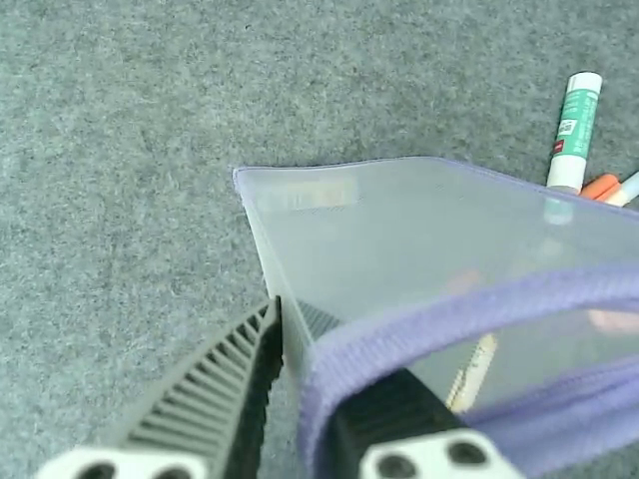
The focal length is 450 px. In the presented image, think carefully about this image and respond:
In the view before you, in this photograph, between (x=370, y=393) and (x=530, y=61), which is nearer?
(x=370, y=393)

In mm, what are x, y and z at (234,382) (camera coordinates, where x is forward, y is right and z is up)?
(96, -18, -30)

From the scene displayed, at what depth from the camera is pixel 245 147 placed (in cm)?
28.7

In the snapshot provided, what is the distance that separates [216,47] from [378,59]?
10.8 cm

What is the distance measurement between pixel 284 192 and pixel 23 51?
19.4cm

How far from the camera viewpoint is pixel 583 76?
0.990ft

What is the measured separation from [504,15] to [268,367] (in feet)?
1.035

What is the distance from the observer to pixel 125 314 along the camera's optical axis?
0.265 meters

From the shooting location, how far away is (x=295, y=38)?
0.987 feet

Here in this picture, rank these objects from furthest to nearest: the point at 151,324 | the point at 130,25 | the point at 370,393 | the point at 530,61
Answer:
the point at 530,61
the point at 130,25
the point at 151,324
the point at 370,393

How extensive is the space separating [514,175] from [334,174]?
5.02 inches

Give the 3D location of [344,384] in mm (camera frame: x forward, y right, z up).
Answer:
(89, 5, -29)

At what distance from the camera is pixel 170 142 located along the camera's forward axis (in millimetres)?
282

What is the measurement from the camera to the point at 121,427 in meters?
0.081

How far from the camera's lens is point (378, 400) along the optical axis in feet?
0.292

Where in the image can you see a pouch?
(399, 239)

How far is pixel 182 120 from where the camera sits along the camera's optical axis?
285mm

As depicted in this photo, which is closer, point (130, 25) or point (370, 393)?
point (370, 393)
